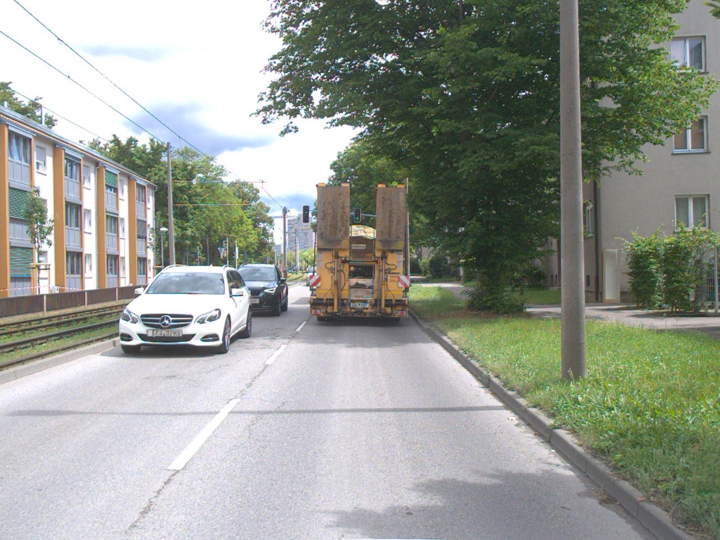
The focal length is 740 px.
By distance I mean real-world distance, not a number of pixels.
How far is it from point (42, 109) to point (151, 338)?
2280 inches

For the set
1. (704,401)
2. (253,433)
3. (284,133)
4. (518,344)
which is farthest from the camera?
(284,133)

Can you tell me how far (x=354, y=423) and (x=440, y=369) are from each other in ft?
13.5

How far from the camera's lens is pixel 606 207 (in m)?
25.8

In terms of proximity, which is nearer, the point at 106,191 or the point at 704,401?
the point at 704,401

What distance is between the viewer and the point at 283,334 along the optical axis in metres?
17.0

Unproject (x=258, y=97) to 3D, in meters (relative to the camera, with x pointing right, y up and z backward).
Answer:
(-3.23, 5.24, -23.63)

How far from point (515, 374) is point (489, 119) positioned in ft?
34.5

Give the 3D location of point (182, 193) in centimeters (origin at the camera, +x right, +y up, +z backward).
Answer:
(-1567, 646, -6566)

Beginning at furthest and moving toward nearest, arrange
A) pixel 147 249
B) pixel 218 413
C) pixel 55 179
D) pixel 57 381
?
pixel 147 249
pixel 55 179
pixel 57 381
pixel 218 413

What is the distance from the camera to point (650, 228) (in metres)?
25.6

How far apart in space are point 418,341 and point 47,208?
30.8 meters

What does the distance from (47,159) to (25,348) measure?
27322 millimetres

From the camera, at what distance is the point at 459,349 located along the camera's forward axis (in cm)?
1272

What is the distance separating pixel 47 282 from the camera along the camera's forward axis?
39.8 metres

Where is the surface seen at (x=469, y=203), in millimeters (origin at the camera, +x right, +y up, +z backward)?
(2924, 1702, -19913)

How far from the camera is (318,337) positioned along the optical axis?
1653cm

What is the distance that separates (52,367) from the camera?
36.3 ft

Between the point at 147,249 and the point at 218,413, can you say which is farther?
the point at 147,249

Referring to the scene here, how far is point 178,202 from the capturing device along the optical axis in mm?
63092

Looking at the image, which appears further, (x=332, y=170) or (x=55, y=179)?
(x=332, y=170)

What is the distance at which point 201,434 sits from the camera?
22.7ft

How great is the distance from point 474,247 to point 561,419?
13389 mm
